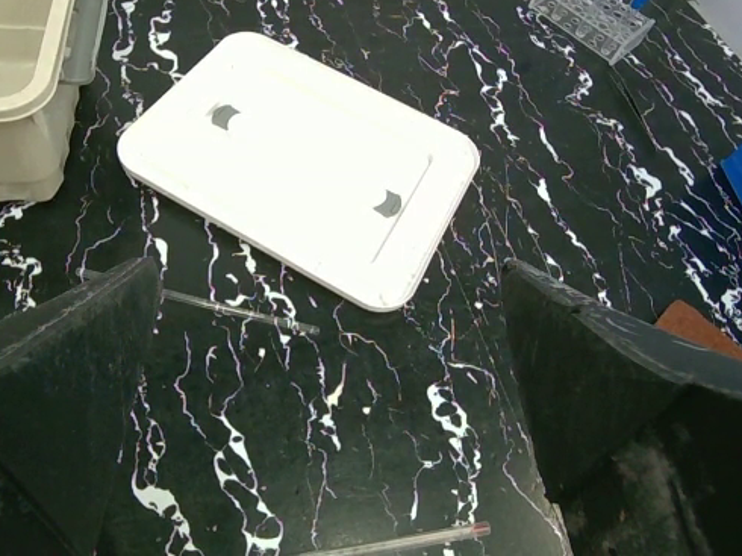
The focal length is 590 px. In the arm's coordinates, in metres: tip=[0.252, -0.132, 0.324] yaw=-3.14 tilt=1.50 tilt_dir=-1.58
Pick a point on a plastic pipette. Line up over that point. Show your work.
Plastic pipette: pixel (477, 529)
Where the gripper would land: (261, 494)
Gap right in the picture ≈ 0.152 m
Gap up in the picture ≈ -0.017 m
Picture right, in the arm's axes = (cos(yaw), sin(yaw)) = (cos(-3.14), sin(-3.14)) = (-1.000, -0.002)
Picture up, in the arm's axes = (-sin(yaw), cos(yaw)) = (0.002, -1.000)
Move = gap right × picture right + gap up × picture up = 0.152 × (-1.000, -0.002) + (-0.017) × (0.002, -1.000) = (-0.152, 0.017) m
Goal = tip + move = (0.252, -0.132) + (-0.152, 0.017) = (0.100, -0.115) m
Distance to move = √((-0.152)² + 0.017²) = 0.153 m
Already lined up (within 0.02 m)? 0.153 ≥ 0.02, so no
